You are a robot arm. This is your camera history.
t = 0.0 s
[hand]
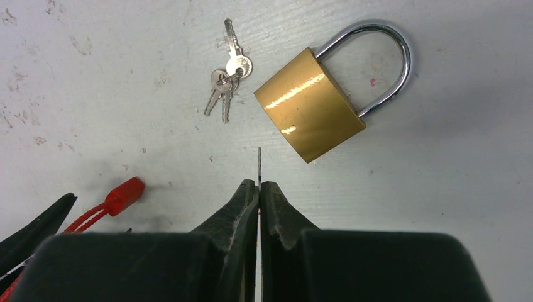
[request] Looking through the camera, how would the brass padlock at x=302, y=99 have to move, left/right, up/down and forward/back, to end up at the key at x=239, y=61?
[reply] 4.5 centimetres left; 3.3 centimetres up; 2.1 centimetres forward
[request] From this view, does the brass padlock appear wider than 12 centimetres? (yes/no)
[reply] No
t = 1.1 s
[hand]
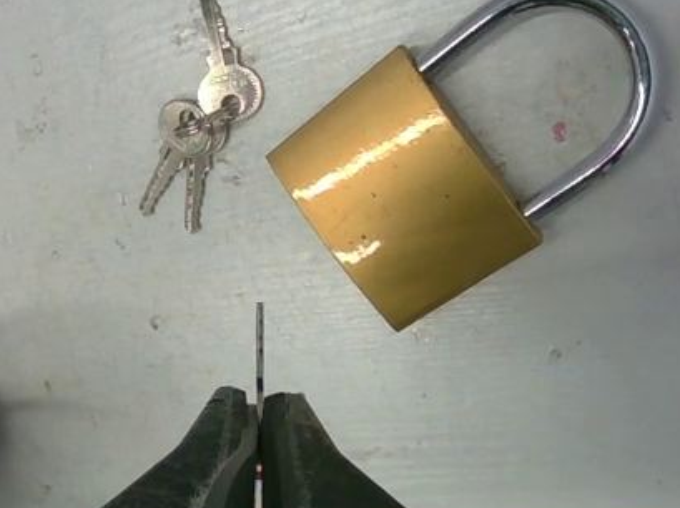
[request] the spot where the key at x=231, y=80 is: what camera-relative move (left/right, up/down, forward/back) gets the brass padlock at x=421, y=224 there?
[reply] 5.4 centimetres left; 4.7 centimetres up; 2.0 centimetres forward
